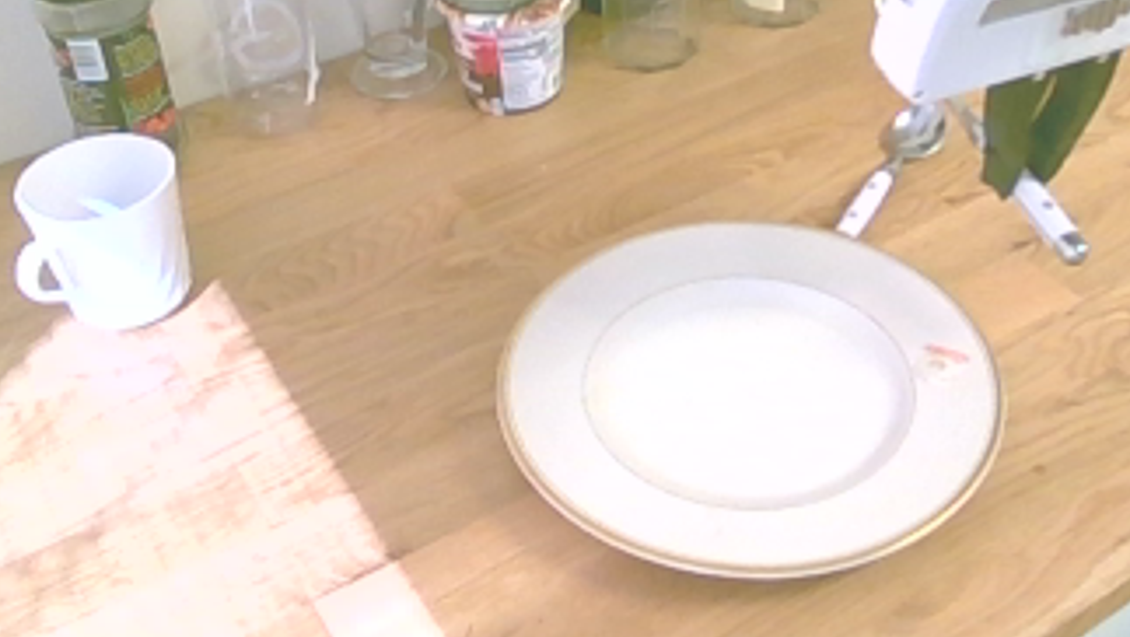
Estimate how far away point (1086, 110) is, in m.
0.670
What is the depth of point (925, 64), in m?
0.589
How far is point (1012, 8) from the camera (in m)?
0.590
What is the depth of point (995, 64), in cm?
60.7
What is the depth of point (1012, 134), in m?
0.670
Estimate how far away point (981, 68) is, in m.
0.605
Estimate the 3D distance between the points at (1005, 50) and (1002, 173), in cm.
11.1
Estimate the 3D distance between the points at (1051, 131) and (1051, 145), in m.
0.008
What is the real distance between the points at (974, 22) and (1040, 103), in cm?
9.0
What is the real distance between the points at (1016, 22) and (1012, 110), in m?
0.076
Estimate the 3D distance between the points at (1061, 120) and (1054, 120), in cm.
0.6
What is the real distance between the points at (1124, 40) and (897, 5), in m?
0.120
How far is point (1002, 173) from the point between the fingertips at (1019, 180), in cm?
1.8
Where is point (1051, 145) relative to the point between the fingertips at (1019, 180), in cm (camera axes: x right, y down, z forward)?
1.0, -1.7, -2.2
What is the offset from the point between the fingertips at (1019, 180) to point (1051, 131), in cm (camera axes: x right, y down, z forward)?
0.9, -2.4, -2.5
